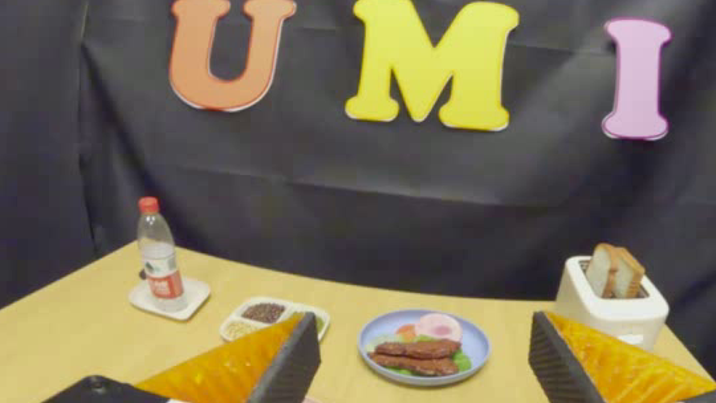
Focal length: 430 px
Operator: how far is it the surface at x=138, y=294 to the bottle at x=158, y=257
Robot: 138 mm
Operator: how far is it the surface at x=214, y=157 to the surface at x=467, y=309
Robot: 674 mm
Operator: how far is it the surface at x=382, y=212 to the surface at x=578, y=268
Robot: 450 mm
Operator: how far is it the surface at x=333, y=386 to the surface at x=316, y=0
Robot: 866 mm
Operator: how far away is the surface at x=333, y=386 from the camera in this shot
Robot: 552 mm
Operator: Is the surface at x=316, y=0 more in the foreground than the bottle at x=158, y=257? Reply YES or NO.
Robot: NO
